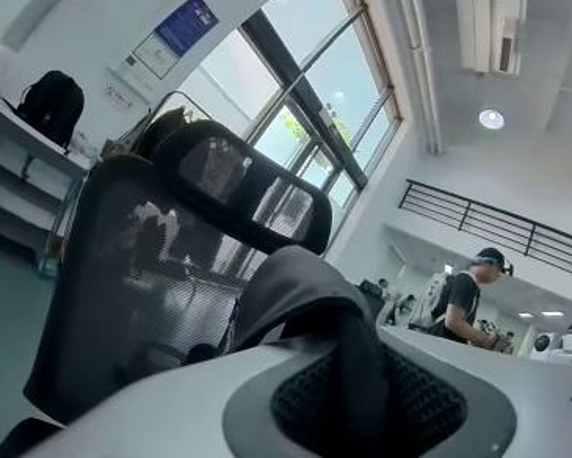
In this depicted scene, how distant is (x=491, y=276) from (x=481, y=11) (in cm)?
396.3

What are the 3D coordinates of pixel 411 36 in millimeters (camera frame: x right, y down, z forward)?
(1877, -3247, 2834)

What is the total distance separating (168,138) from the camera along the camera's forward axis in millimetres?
396

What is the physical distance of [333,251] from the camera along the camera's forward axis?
14.745 feet

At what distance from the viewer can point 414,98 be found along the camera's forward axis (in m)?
3.95

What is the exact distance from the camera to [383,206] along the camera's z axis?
4.89m

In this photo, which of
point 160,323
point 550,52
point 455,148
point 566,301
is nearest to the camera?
point 160,323

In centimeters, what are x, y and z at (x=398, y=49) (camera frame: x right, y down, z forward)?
(172.3, -307.8, 304.2)

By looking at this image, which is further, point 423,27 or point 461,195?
point 461,195

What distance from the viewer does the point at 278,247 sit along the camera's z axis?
493mm

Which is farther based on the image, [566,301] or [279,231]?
[566,301]

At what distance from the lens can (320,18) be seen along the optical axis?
242.2 centimetres

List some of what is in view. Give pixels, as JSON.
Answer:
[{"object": "black bag strap", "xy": [361, 370]}]

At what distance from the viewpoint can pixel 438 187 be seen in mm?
4793

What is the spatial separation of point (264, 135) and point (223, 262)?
2.61 meters

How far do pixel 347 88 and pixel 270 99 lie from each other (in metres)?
1.52

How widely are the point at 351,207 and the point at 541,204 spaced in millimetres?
4271

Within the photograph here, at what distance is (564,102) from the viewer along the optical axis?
2.06 metres
